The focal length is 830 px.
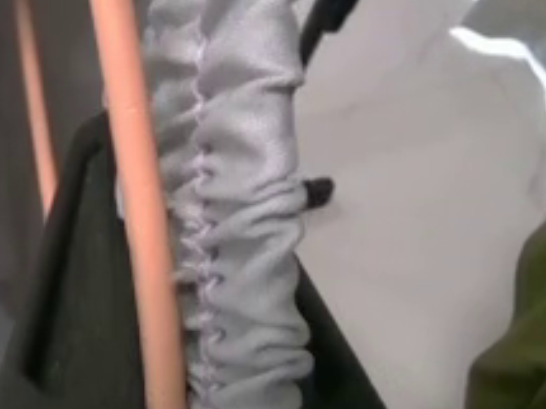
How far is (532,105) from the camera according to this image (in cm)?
166.6

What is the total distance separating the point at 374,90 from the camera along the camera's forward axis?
5.136 ft

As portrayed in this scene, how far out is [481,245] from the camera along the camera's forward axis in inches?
57.07

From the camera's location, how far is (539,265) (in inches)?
32.16

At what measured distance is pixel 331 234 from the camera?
1.36m

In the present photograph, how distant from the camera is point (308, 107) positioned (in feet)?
4.88
